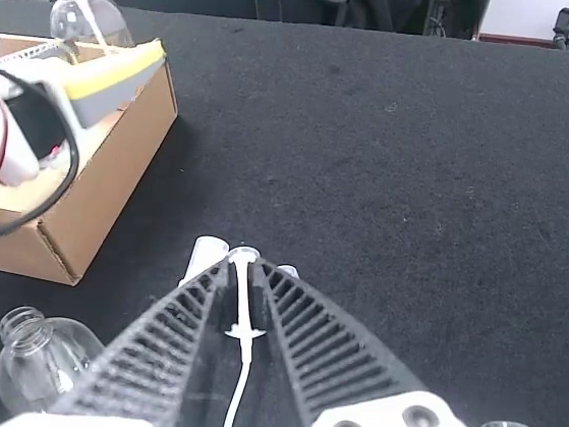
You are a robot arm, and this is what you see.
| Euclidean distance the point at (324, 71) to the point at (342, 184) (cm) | 12.4 |
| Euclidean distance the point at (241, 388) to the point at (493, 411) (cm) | 10.7 |
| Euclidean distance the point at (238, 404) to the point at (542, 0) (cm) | 170.4 |
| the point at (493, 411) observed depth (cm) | 19.8 |
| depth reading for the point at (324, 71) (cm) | 36.5 |
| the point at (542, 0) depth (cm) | 147.6 |
